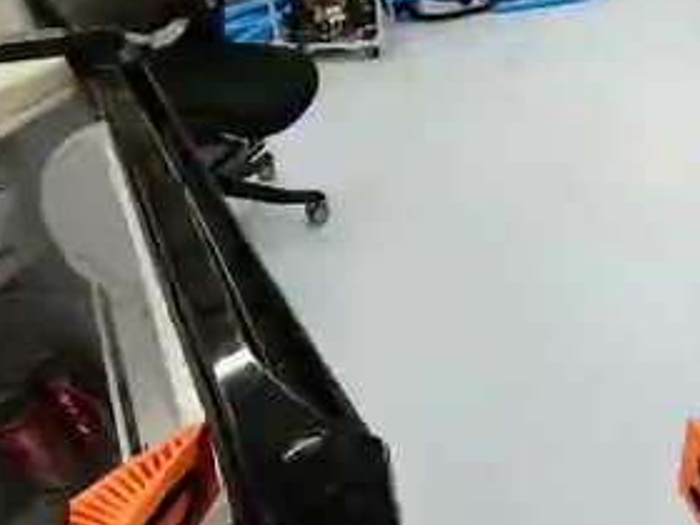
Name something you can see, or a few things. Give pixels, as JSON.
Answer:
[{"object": "fridge door", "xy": [278, 398]}, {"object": "black door", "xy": [313, 496]}]

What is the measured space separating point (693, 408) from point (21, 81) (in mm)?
1156

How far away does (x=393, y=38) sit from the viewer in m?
3.465

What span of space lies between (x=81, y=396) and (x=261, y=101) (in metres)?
0.984

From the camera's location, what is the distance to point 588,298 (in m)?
1.384

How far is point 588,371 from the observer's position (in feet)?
3.896

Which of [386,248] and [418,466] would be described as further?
[386,248]

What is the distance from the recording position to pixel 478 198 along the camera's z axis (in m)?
1.854

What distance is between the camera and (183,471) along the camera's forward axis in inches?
6.68

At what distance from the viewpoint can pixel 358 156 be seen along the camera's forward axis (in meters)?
2.226

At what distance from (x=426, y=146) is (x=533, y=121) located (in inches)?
18.04

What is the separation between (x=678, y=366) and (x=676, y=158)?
102.6 centimetres

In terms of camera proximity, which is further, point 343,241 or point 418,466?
point 343,241

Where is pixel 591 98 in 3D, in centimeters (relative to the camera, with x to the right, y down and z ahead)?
(101.0, -68.5, 242.1)

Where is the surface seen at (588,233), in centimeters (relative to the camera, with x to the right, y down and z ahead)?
(67.7, -8.1, 161.9)

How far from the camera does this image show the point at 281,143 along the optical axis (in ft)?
7.888

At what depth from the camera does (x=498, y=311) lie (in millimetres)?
1395
